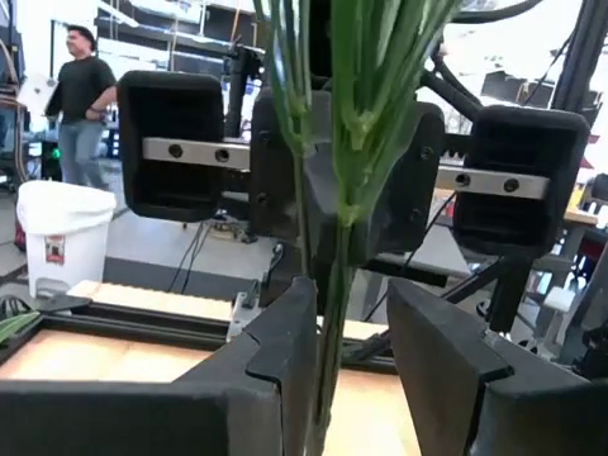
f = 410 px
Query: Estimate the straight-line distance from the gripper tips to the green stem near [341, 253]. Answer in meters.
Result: 0.017 m.
